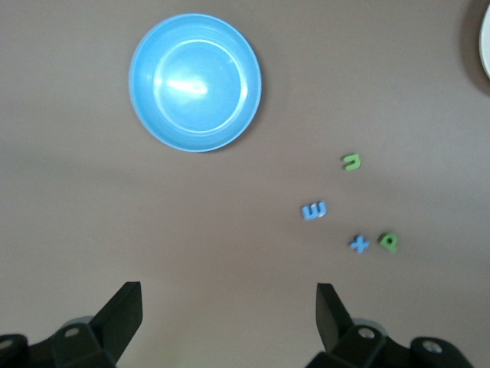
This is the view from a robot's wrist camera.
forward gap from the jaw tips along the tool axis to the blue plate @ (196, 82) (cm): 31
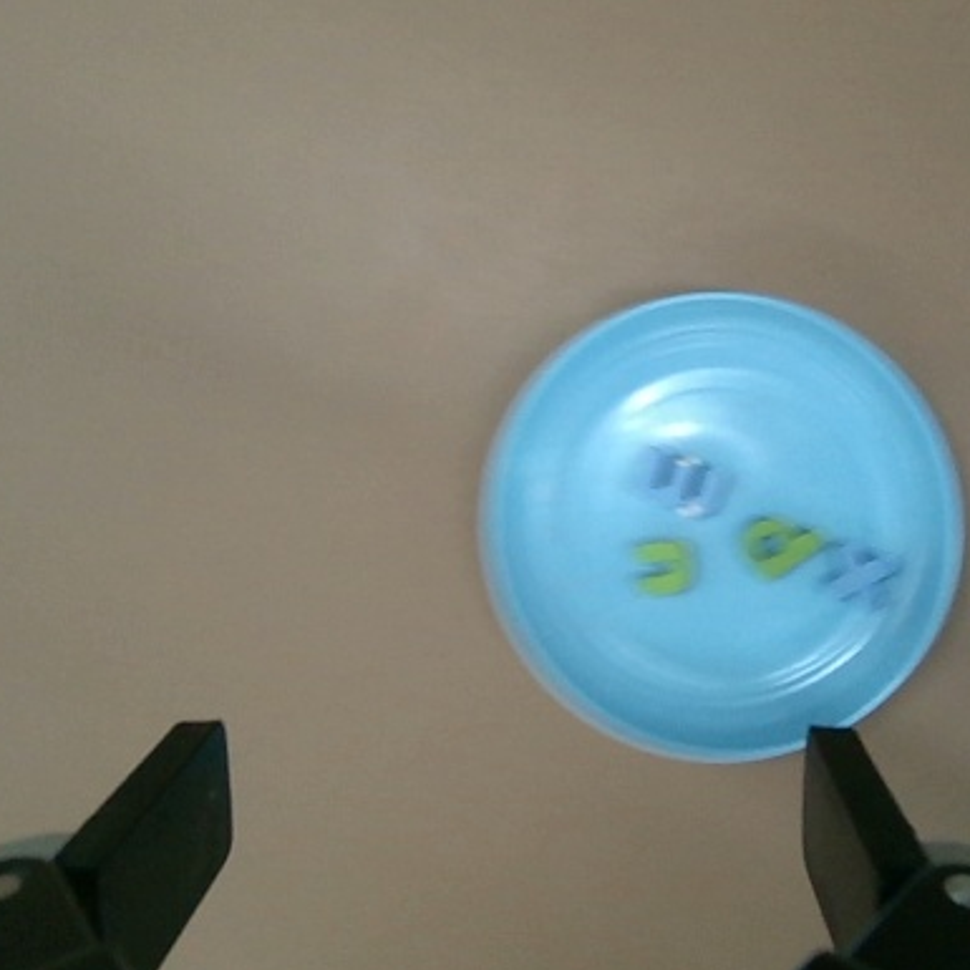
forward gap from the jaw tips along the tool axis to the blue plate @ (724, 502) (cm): 27
